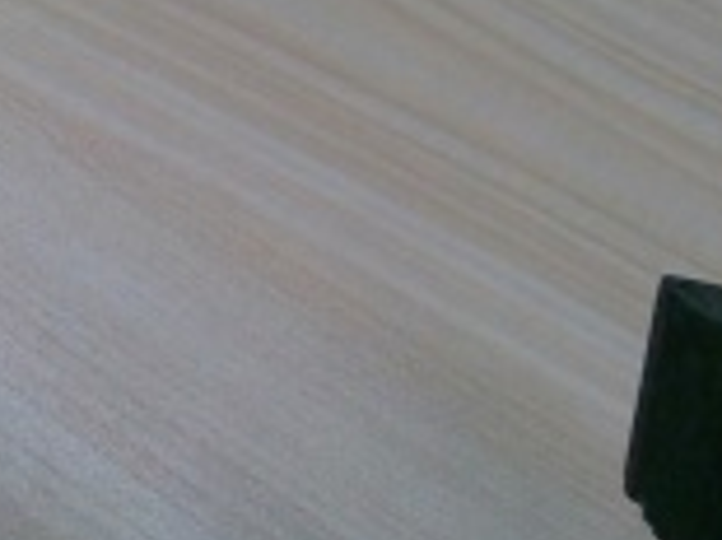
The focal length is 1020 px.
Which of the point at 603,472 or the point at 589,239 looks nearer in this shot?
the point at 603,472

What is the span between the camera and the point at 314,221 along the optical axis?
0.153 meters

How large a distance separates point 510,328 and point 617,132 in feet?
0.167

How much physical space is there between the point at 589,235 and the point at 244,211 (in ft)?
0.183

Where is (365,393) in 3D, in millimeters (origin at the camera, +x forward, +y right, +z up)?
(140, 0, -17)

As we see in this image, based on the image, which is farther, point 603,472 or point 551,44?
point 551,44

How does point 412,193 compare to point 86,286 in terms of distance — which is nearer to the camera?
point 86,286

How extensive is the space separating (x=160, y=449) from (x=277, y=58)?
7.5 centimetres

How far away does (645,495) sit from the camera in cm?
10.4

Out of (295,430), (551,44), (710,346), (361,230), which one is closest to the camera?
(710,346)

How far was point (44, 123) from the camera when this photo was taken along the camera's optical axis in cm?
14.7

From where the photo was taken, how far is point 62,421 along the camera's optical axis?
12.2 centimetres

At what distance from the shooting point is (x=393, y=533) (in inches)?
5.11

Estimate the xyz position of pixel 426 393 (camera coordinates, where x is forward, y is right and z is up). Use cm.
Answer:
(14.3, 0.8, -1.7)

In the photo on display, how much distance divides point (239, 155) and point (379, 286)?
0.029 m

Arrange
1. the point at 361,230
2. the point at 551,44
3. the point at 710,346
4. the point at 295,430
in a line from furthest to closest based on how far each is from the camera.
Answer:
the point at 551,44 → the point at 361,230 → the point at 295,430 → the point at 710,346

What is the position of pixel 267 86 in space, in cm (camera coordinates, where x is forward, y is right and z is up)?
(16.6, -1.6, 3.0)

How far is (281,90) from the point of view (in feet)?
0.547

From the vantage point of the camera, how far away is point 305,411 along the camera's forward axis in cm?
13.5

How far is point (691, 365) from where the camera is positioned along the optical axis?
0.096m

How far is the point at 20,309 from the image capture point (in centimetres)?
12.8

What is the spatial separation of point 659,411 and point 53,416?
6.8 centimetres
